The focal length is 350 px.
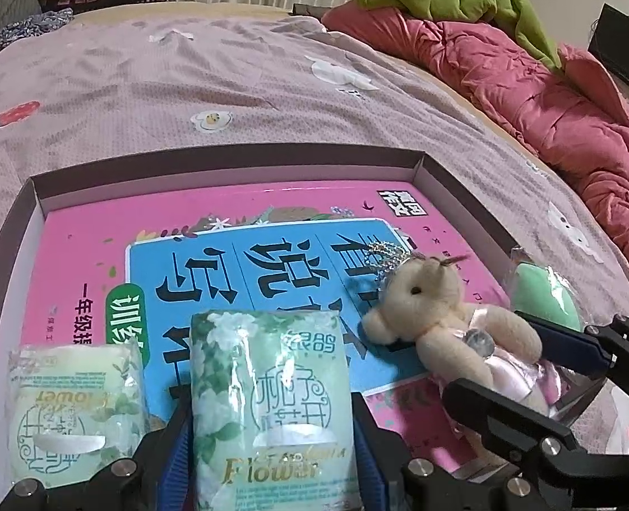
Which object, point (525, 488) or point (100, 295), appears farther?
point (100, 295)

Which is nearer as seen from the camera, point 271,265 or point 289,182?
point 271,265

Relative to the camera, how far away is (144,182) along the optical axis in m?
0.20

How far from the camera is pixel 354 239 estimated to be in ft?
0.70

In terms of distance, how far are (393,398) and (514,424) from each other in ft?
0.19

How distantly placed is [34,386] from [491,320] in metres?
0.19

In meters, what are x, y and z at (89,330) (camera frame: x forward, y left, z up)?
(0.128, 0.101, -0.031)

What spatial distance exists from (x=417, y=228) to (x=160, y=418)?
0.666 ft

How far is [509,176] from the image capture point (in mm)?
375

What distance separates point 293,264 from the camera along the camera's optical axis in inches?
7.27

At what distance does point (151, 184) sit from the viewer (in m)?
0.20

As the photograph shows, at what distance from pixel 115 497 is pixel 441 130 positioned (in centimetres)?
49.1

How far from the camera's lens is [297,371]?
9.7cm

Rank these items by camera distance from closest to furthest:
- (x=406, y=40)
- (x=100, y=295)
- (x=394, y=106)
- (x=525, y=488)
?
1. (x=525, y=488)
2. (x=100, y=295)
3. (x=394, y=106)
4. (x=406, y=40)

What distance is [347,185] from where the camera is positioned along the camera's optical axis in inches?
10.23

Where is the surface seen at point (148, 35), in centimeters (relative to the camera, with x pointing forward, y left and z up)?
(48.2, 27.9, 42.0)

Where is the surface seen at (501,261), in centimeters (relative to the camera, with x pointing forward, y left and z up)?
(21.7, -13.2, 0.1)

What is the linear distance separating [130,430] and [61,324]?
7.7 centimetres

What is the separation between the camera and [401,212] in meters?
0.25

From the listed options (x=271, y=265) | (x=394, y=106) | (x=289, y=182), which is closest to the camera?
(x=271, y=265)

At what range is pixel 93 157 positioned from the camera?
22.0cm

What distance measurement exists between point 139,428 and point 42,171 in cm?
22.5

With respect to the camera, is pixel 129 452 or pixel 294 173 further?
pixel 294 173
